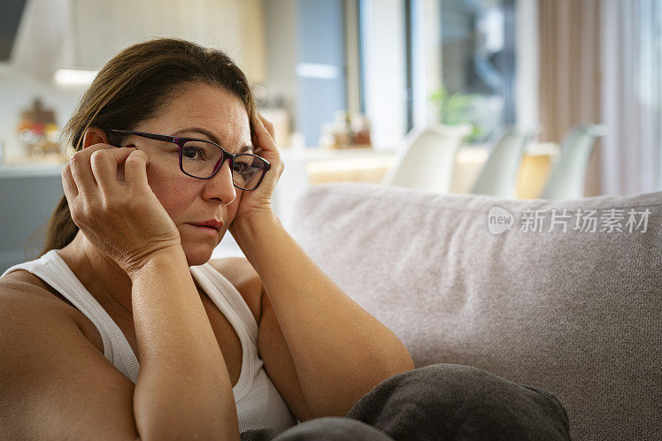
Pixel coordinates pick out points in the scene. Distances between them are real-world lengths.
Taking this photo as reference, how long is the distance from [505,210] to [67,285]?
0.79 metres

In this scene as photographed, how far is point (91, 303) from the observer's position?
896mm

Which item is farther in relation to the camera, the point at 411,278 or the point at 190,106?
the point at 411,278

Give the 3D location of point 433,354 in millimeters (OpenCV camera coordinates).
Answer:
(186, 245, 1069)

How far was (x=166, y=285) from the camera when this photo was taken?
819mm

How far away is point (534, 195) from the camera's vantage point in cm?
606

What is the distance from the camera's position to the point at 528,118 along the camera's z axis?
6.24 meters

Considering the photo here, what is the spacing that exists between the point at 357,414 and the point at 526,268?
44 cm

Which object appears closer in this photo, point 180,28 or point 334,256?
point 334,256

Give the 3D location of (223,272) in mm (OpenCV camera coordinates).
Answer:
(-223, 108, 1218)

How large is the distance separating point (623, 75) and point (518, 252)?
16.2 feet

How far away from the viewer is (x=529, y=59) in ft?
20.3

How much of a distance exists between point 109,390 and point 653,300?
0.79 m

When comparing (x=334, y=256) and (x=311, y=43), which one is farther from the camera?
(x=311, y=43)

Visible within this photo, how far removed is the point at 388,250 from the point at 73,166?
63cm

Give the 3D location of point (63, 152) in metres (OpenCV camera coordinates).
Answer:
(-0.49, -0.13, 1.08)

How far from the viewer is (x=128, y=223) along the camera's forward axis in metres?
0.84

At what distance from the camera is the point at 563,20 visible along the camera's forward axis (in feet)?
18.4

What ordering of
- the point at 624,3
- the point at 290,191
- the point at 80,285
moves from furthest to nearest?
the point at 624,3
the point at 290,191
the point at 80,285

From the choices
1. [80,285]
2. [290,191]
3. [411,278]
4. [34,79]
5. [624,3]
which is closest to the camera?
[80,285]

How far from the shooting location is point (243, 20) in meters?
5.43

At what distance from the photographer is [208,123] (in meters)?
0.96

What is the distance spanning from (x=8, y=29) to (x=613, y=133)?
4.92 meters
